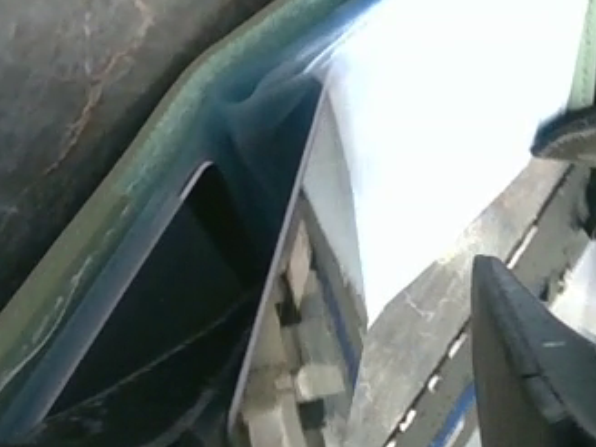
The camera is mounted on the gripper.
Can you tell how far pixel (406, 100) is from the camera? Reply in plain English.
Seen from the camera, pixel (406, 100) lies at a depth of 13.8 cm.
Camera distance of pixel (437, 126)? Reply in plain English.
Relative to the camera, pixel (437, 126) sits at a depth of 15.2 cm.
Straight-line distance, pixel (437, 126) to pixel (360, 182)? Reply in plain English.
As the crow flies, pixel (437, 126) to pixel (360, 182) is 2.0 cm.
